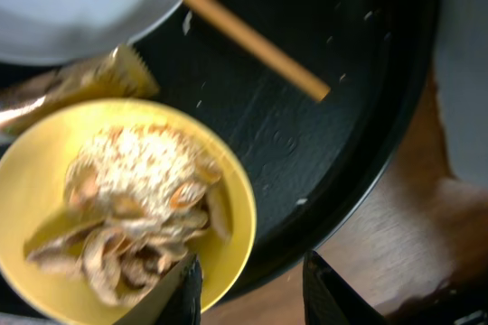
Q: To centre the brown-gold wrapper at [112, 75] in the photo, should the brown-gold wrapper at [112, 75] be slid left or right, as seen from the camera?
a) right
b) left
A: a
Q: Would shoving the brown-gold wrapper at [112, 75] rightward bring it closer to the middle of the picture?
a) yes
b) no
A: a
